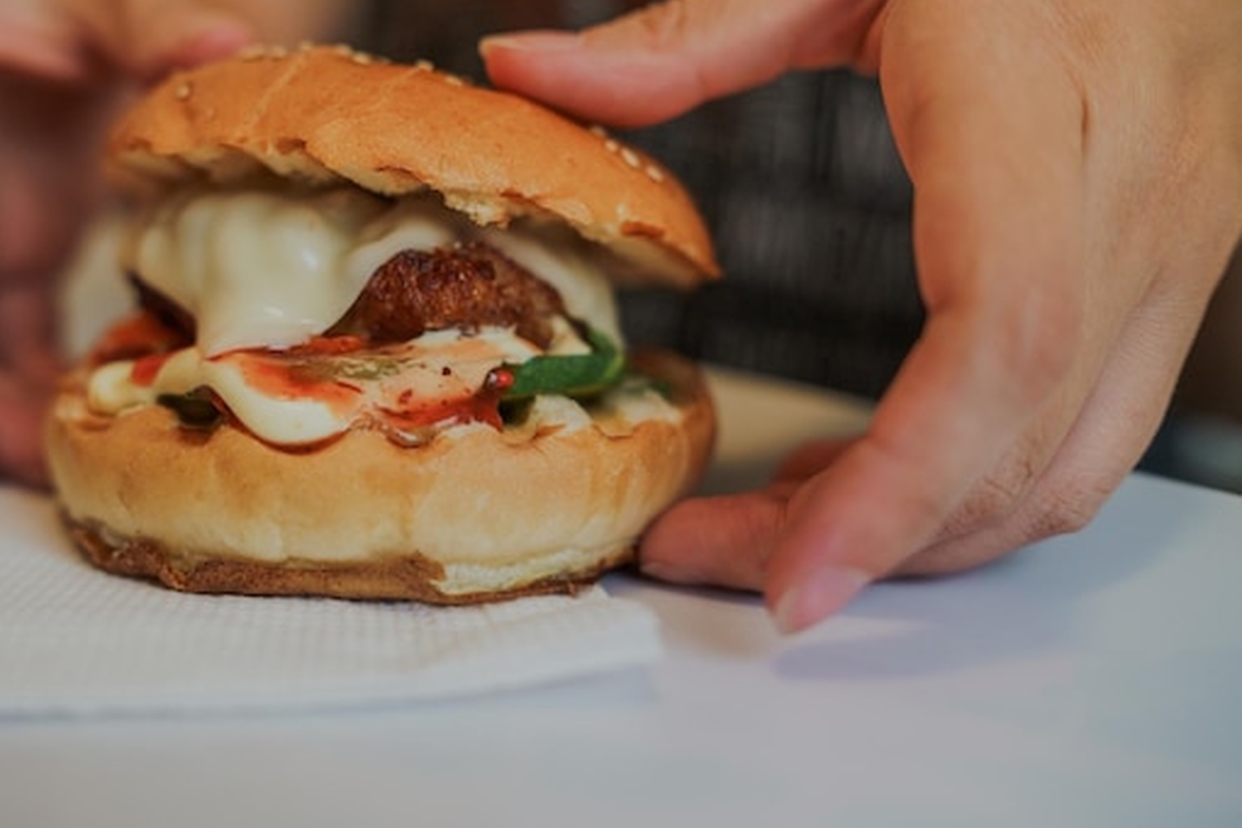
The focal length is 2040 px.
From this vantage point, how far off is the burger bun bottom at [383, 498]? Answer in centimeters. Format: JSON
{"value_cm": 33.0}
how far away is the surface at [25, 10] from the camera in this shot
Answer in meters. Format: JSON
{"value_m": 0.489}
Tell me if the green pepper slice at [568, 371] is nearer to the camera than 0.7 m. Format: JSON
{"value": true}
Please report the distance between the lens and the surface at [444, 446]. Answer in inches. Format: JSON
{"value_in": 13.1}
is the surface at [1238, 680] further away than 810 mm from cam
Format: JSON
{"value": false}
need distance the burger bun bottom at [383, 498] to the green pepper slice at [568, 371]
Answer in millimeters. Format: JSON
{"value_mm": 46}
